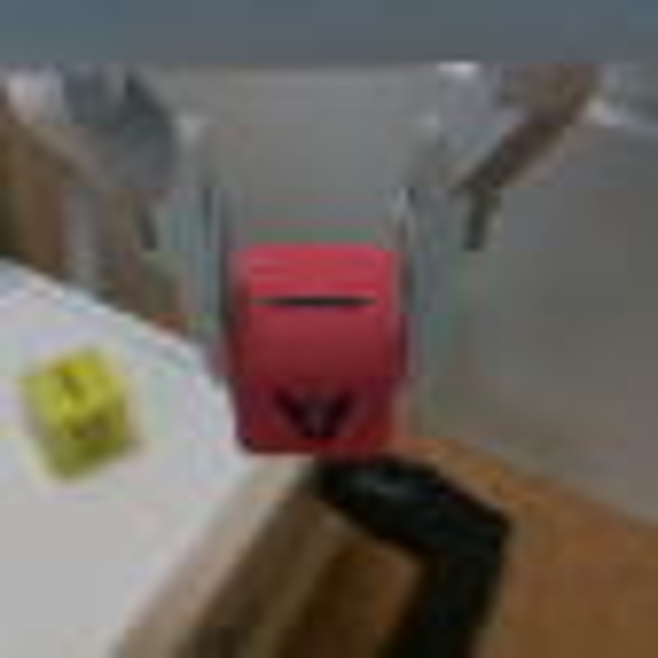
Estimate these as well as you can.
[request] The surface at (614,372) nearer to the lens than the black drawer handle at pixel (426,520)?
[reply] no
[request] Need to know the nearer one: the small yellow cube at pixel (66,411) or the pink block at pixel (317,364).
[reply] The pink block is in front.
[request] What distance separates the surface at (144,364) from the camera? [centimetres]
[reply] About 41 cm.
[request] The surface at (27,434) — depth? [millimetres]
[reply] I'd estimate 373 mm.
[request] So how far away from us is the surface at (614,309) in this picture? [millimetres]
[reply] I'd say 431 mm.
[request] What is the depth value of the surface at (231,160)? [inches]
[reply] I'd say 20 in.
